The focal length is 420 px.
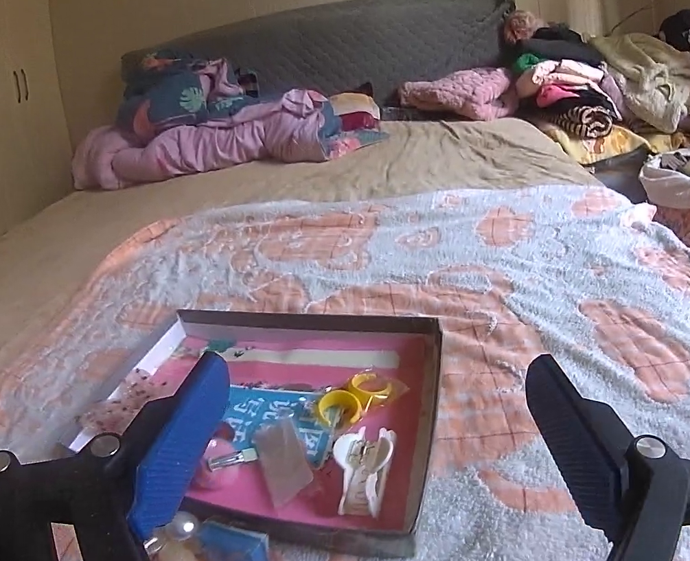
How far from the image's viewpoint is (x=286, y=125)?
1259 mm

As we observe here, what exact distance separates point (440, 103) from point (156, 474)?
167.1 cm

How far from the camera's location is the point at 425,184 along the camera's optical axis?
2.872 ft

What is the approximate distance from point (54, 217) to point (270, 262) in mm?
1103

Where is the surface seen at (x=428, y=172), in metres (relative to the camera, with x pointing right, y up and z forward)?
(0.194, 0.254, 0.954)

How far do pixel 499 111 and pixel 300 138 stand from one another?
0.821 m

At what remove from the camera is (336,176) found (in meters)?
1.050

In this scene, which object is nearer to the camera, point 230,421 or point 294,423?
point 294,423

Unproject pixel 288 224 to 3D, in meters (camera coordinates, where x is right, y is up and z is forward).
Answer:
(-0.099, 0.097, 0.733)

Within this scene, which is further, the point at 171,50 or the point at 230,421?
the point at 171,50

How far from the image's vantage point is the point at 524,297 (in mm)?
450

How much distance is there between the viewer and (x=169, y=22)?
1982mm

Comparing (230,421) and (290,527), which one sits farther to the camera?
(230,421)

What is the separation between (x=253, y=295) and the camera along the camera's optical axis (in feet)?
1.793

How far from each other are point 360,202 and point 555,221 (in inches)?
13.99

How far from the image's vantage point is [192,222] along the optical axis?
2.668 feet

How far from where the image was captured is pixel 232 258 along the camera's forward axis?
2.171ft

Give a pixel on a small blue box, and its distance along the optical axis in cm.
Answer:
(236, 548), 21.2 cm
